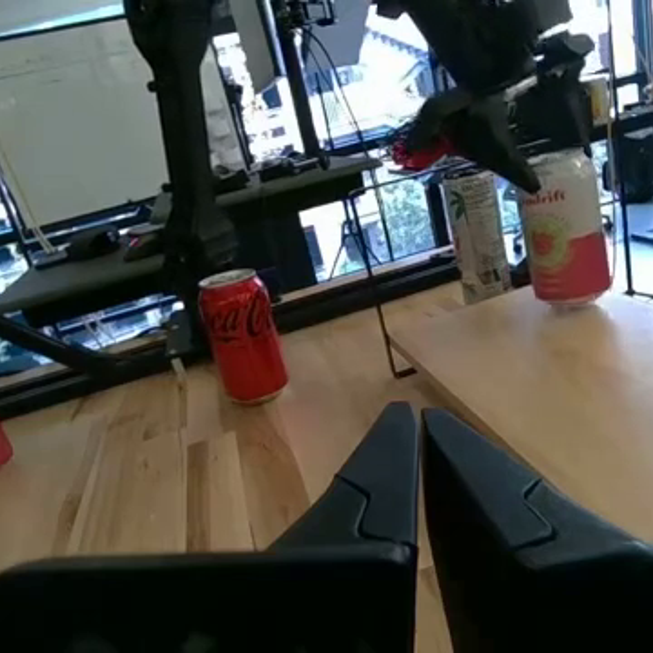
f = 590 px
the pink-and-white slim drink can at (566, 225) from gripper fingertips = 41.1 cm
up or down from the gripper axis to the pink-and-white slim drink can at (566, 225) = down
